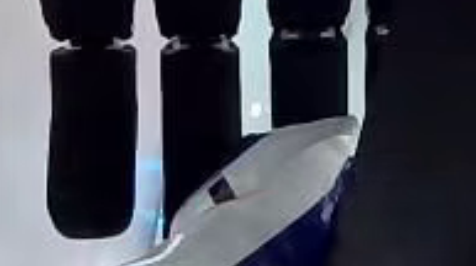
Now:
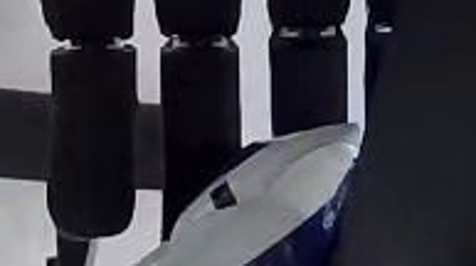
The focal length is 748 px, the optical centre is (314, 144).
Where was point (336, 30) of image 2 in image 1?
on the gripper
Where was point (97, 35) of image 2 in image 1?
on the gripper
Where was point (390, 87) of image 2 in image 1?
on the gripper
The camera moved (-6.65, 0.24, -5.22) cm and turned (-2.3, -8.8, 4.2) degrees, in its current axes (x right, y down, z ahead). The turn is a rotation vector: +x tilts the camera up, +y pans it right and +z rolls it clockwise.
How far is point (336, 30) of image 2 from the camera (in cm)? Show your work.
In image 1: it moves with the camera, so can't triangulate
Estimated depth: about 15.7 cm
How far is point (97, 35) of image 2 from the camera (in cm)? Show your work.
In image 1: it moves with the camera, so can't triangulate
Estimated depth: about 15.7 cm
